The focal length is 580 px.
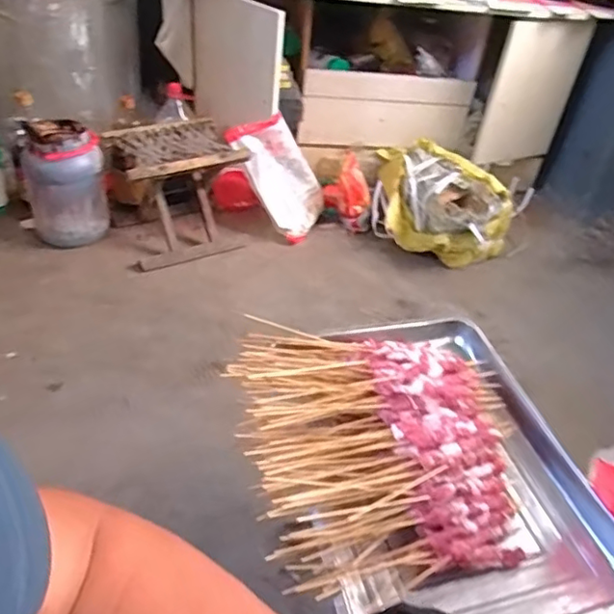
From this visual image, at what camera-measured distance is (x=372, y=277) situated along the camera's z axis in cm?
142.3

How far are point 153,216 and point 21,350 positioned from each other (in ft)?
1.62

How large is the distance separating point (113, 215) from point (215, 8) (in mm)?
554

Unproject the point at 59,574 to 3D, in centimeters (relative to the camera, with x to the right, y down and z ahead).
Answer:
(-12.6, 13.5, 30.4)

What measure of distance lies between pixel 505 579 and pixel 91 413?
731 mm

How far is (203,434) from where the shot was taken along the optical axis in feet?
3.38

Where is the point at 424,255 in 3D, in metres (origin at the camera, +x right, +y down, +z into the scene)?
(0.300, -0.131, 1.480)

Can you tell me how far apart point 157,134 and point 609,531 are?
1142 mm

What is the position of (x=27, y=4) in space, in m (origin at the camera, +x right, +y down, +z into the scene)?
(-0.655, -0.709, 1.324)

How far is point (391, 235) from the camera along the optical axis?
57.23 inches

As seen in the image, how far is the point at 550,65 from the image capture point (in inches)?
58.76

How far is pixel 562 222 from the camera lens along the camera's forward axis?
171.8cm

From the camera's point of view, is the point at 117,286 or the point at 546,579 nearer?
the point at 546,579

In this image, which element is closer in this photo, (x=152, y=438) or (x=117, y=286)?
(x=152, y=438)

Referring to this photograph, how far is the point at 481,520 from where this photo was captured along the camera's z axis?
63.7cm

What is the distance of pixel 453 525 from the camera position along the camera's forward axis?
24.69 inches

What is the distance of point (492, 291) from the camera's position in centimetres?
148.6

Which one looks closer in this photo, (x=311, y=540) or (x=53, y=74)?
(x=311, y=540)

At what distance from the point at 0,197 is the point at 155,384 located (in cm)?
67.7

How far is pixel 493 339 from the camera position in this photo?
1.32m

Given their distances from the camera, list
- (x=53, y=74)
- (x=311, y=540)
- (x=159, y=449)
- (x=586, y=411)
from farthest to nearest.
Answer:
(x=53, y=74), (x=586, y=411), (x=159, y=449), (x=311, y=540)

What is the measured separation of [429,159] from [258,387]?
999mm

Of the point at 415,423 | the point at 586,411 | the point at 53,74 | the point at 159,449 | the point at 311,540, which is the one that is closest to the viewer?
the point at 311,540
